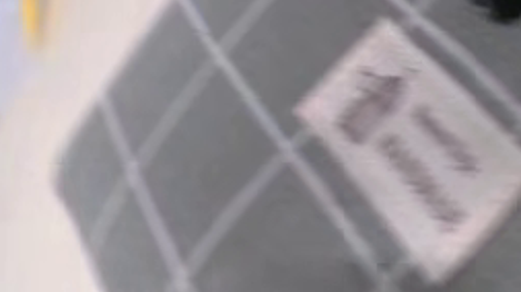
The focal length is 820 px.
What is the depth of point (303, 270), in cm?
14.3
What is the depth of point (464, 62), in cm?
13.4
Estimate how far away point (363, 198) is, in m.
0.14
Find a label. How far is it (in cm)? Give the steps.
Location: (423, 149)
Endpoints: (367, 198), (466, 93)
Size in the image = √((466 − 367)² + (198 − 93)²) = 144 px
Real size ≈ 2.4 cm
Depth = focal length × real size / size in the image = 820 × 2.4 / 144 = 13.7 cm
